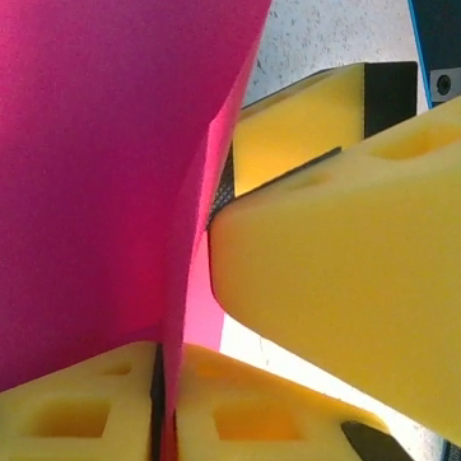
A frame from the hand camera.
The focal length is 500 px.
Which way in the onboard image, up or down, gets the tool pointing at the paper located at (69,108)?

up

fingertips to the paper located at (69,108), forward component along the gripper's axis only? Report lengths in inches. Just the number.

1.3

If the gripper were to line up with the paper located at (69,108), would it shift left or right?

left

